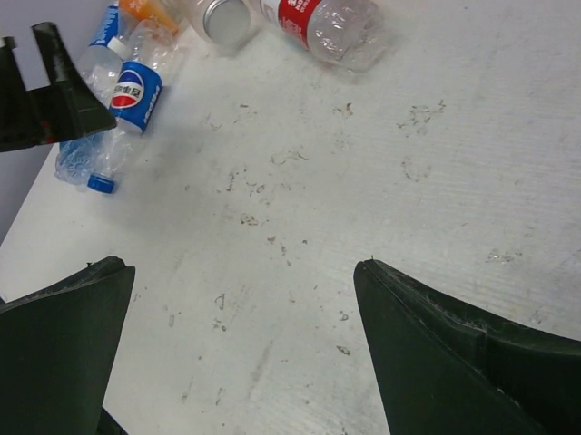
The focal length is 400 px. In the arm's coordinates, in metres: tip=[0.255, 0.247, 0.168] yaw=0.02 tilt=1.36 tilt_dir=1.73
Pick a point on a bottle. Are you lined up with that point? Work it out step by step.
Bottle: pixel (147, 72)
Where the gripper would land if it went straight down: (377, 329)
Offset right in the picture ≈ -0.232 m
Offset up in the picture ≈ 0.338 m
Picture right, in the arm's axes = (cos(yaw), sin(yaw)) = (cos(0.02), sin(0.02)) = (1.000, 0.020)
Picture up, in the arm's axes = (-sin(yaw), cos(yaw)) = (-0.020, 1.000)
Move = offset right × picture right + offset up × picture up = -0.232 × (1.000, 0.020) + 0.338 × (-0.020, 1.000) = (-0.239, 0.333) m
New position = tip + move = (0.255, 0.247) + (-0.239, 0.333) = (0.016, 0.580) m
Distance to move = √((-0.239)² + 0.333²) = 0.410 m
Lined up (within 0.02 m)? 0.410 ≥ 0.02, so no
